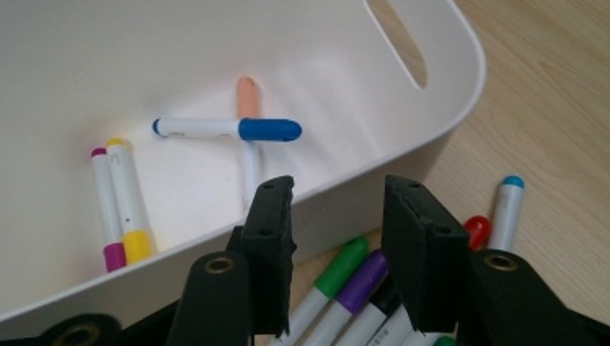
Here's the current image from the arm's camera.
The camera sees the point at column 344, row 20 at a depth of 255 mm.
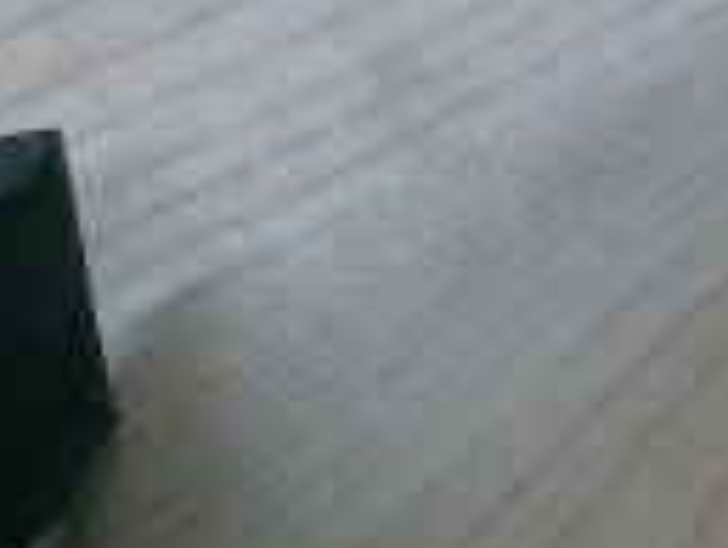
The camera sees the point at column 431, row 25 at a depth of 111 mm.
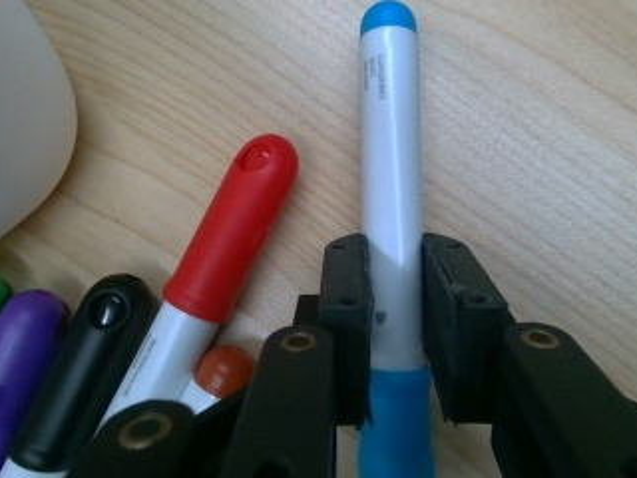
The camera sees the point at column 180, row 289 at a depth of 103 mm.
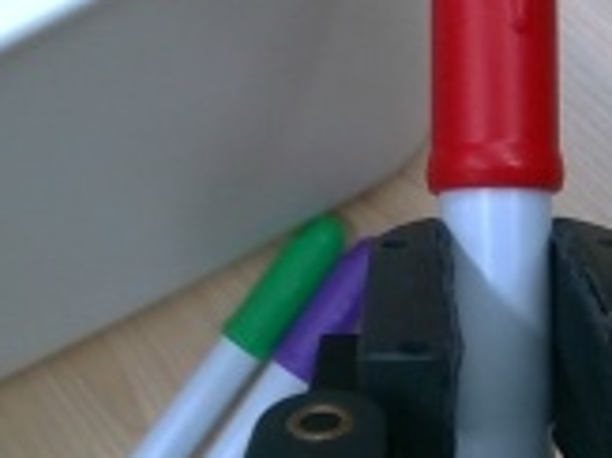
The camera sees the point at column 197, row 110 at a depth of 166 mm.
